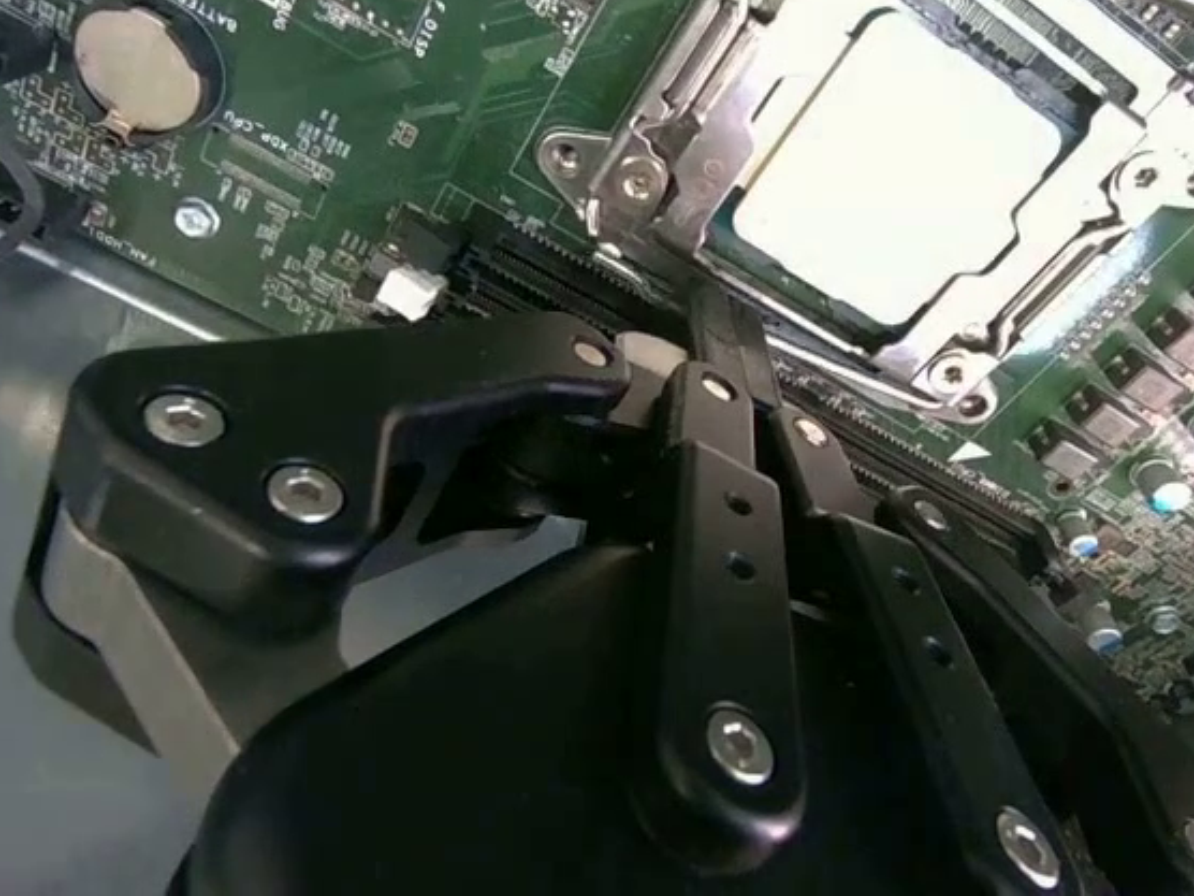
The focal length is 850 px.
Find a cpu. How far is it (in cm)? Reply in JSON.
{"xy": [909, 164], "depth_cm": 13.9}
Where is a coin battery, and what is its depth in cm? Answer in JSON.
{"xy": [140, 59], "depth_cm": 13.7}
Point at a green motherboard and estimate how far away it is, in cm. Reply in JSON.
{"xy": [394, 104], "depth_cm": 14.5}
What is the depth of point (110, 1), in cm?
13.3
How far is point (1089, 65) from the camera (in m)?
0.134
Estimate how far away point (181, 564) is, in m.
0.067
